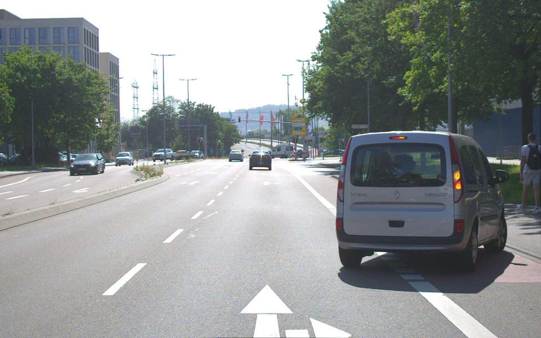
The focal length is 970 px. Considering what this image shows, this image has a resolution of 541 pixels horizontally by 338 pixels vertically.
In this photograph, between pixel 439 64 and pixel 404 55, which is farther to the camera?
pixel 404 55

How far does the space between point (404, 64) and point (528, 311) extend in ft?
146

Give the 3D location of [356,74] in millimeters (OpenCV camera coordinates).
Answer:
(6150, -6369, 68108)

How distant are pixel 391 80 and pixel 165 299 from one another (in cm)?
5437

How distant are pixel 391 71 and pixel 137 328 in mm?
57076

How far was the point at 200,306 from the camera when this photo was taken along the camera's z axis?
9.59 metres

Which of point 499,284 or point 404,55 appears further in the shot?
point 404,55

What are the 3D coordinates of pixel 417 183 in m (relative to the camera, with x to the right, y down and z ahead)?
(1.82, 0.22, 11.78)

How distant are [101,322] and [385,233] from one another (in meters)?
4.44

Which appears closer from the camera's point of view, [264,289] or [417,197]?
[264,289]

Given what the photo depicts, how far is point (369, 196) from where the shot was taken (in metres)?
12.0

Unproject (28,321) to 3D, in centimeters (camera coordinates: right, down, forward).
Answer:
(-215, 139, 863)

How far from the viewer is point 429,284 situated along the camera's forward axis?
11144 mm

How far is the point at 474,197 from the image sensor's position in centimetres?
1184

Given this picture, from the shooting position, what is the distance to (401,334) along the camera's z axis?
8.08m

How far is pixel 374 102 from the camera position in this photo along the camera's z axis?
69.3 m

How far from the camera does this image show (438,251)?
1160cm

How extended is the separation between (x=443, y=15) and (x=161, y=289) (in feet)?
71.1

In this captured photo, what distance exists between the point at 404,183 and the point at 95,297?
4.09 metres

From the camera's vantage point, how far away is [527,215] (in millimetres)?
21568

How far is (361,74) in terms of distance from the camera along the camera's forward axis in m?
68.3

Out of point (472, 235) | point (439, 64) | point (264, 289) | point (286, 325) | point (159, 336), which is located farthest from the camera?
point (439, 64)

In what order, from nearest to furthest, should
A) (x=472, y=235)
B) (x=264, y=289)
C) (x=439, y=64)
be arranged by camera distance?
(x=264, y=289) → (x=472, y=235) → (x=439, y=64)
